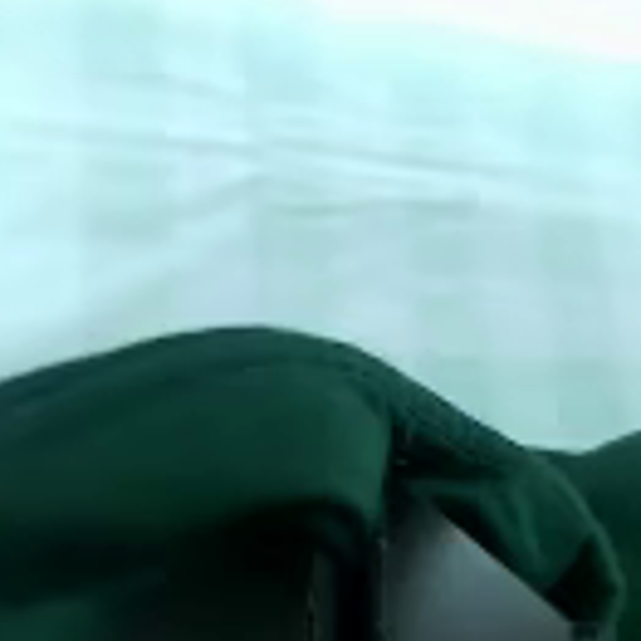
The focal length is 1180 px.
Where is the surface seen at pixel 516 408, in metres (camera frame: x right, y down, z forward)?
(0.092, 0.042, 0.553)

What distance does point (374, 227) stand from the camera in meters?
0.554

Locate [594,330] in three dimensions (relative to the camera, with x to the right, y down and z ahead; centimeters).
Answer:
(13.8, 0.5, 58.6)

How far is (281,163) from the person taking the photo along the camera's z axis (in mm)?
547

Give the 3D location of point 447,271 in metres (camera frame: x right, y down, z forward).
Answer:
(0.061, -0.023, 0.562)

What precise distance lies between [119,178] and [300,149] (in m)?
0.090

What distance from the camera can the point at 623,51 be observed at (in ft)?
2.146

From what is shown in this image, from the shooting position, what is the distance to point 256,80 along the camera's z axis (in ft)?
1.828

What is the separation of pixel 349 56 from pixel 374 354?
0.158 metres

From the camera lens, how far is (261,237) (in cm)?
52.8

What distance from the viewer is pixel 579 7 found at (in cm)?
65.1

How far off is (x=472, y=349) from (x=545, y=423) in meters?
0.050

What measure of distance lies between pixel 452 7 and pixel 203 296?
0.752 feet

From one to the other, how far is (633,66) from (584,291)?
0.488 feet

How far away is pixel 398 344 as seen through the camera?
538mm

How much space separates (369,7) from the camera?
598mm

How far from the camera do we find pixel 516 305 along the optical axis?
1.874ft

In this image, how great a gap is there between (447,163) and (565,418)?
139 mm
